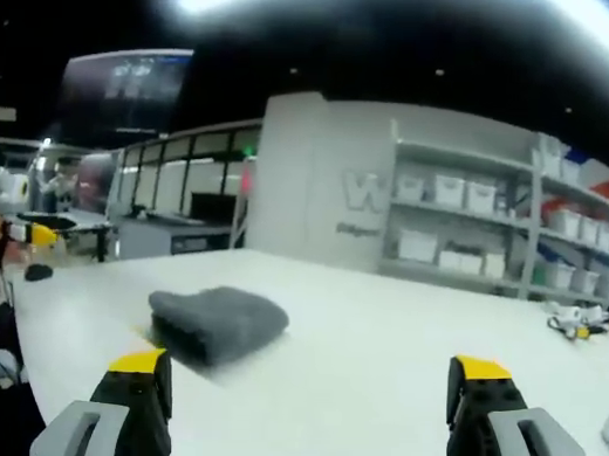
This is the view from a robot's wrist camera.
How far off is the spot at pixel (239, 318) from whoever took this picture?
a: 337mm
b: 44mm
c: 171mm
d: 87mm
a
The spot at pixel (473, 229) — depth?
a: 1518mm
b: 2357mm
b
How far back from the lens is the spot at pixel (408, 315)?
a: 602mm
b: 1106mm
a
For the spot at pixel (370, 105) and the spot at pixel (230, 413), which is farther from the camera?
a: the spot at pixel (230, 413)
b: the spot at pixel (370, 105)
b
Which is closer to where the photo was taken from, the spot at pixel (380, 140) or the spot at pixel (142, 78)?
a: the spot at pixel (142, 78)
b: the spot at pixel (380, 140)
a
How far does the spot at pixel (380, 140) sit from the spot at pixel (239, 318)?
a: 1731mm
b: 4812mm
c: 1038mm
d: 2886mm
d
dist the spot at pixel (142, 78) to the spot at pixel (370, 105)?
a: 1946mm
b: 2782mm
b
